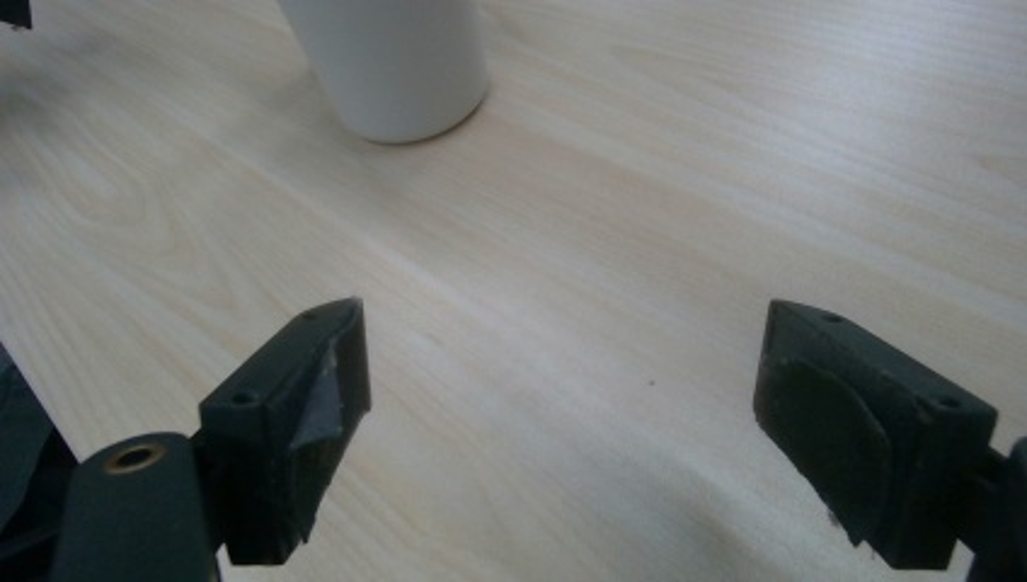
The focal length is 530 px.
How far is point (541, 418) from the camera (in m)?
0.149
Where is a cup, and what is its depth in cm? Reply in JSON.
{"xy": [393, 52], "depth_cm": 19.2}
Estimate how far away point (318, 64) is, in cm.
20.3
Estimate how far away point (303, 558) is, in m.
0.136
